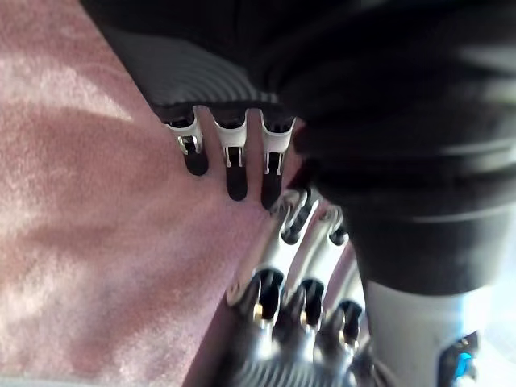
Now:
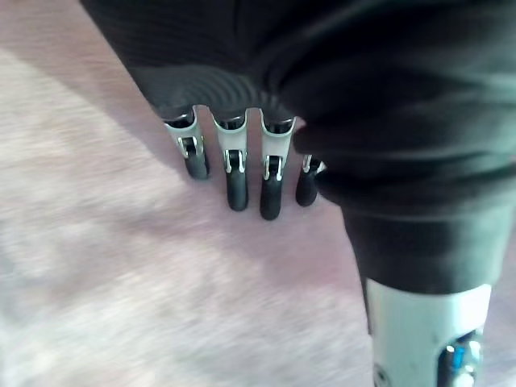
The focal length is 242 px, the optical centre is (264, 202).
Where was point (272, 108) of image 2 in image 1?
on the gripper
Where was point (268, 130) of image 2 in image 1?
on the gripper
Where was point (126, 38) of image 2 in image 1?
on the gripper
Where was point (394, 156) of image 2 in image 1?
on the gripper
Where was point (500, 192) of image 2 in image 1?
on the gripper
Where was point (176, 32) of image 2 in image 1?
on the gripper
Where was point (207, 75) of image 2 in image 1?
on the gripper
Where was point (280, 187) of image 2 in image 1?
moved
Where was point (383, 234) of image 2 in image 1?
on the gripper
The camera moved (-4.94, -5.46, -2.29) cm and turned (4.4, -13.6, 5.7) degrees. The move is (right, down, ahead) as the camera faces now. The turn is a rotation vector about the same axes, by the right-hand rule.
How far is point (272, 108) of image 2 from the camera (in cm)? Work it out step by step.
Match in image 1: it moves with the camera, so can't triangulate
Depth ~ 10.5 cm
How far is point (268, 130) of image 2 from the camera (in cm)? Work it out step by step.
Match in image 1: it moves with the camera, so can't triangulate
Depth ~ 13.1 cm
